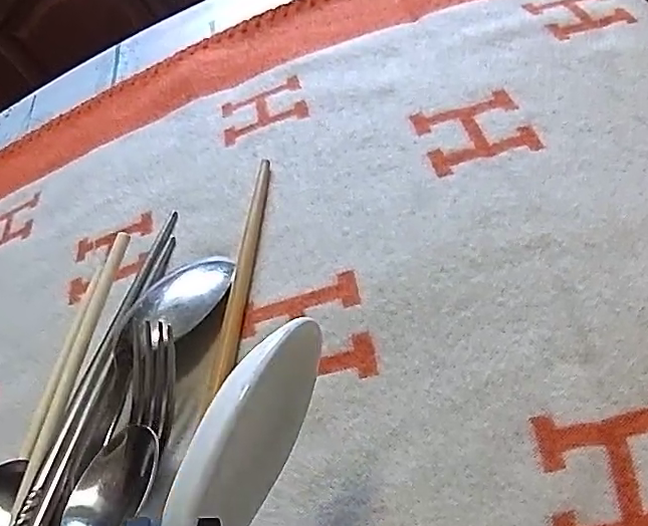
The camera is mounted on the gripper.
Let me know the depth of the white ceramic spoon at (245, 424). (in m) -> Its depth is about 0.123 m.
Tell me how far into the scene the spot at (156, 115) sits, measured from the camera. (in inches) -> About 14.0 in.
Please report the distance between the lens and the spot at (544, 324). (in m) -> Somewhere near 0.179 m.
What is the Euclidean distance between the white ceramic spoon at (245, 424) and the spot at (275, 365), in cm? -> Close to 1.5 cm.
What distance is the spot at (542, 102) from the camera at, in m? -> The spot at (542, 102) sits about 0.243 m away.
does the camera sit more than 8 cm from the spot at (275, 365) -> Yep.
